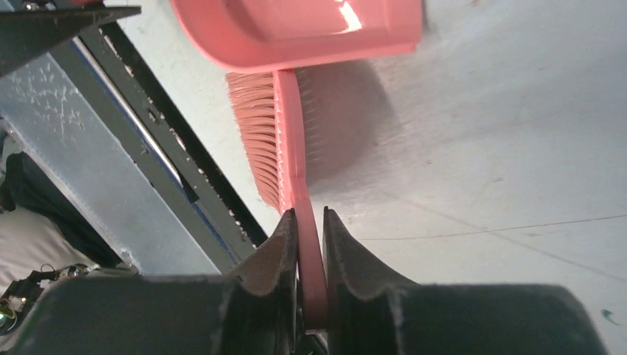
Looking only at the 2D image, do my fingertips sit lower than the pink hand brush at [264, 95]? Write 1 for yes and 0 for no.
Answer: 1
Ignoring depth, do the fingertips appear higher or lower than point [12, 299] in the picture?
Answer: higher
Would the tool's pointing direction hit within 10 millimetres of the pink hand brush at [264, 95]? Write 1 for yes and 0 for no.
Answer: 0
